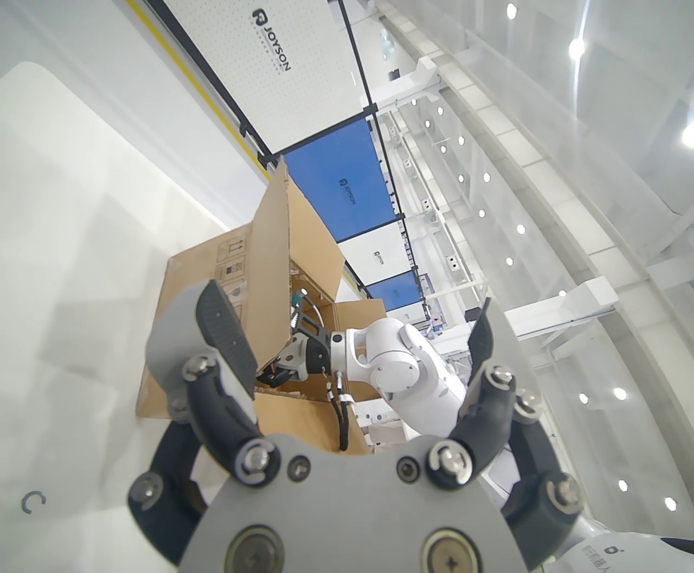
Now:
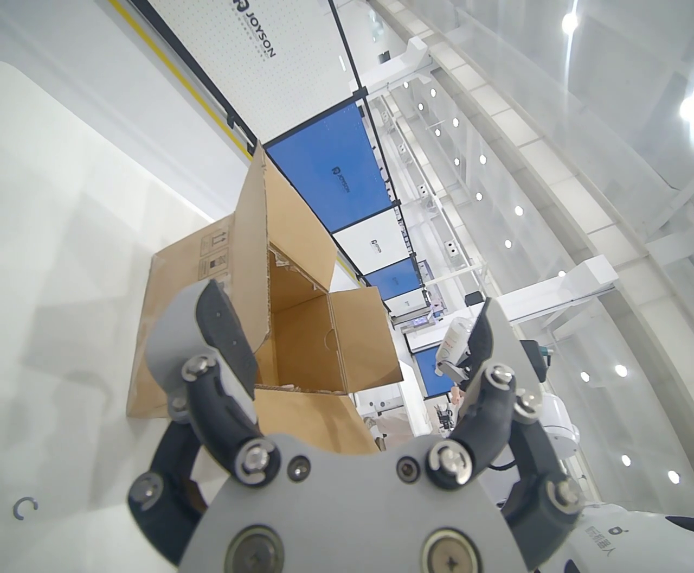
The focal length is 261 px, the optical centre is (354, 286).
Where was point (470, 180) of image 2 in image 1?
[473, 197]
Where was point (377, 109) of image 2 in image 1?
[384, 124]
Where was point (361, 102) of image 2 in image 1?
[370, 117]
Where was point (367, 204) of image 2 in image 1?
[372, 216]
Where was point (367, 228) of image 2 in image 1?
[370, 240]
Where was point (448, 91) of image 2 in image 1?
[454, 110]
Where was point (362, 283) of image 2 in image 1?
[363, 294]
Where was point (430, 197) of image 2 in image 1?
[433, 211]
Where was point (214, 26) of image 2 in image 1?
[232, 38]
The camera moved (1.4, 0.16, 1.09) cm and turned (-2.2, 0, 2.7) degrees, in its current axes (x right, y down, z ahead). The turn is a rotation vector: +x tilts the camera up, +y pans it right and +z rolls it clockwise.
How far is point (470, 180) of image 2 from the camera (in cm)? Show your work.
In image 1: (473, 197)
Lens distortion: small
Corrected for the turn = (473, 197) rotated by (2.2, 0, -2.7) degrees = (470, 180)
Shift in x = 470 − 470 = 0 px, too small to triangulate
Estimated depth ≈ 702.4 cm
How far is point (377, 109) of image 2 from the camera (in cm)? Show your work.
In image 1: (384, 124)
Lens distortion: small
Corrected for the turn = (384, 124) rotated by (2.2, 0, -2.7) degrees = (377, 108)
Shift in y = 108 − 109 = -1 px, too small to triangulate
Estimated depth ≈ 686.0 cm
